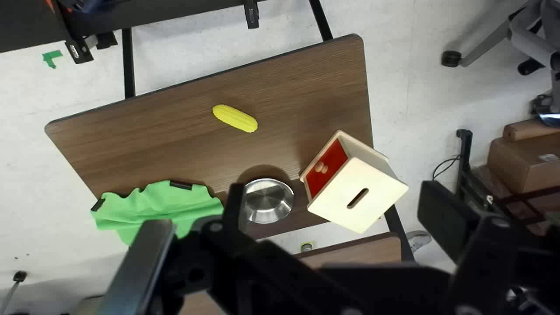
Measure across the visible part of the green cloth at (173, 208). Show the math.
Actual size ≈ 30.1 cm
Edges: (96, 224), (219, 200)
Apparent size = √((219 - 96)² + (224 - 200)²) = 125 px
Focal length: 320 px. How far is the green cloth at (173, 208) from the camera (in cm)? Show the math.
Distance = focal length · actual size / apparent size = 320 · 30.1 / 125 = 77.1 cm
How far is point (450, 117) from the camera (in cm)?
145.8
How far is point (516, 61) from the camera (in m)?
1.318
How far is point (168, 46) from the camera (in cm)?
116.4
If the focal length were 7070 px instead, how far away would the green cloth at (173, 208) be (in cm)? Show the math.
Distance = focal length · actual size / apparent size = 7070 · 30.1 / 125 = 1702.5 cm
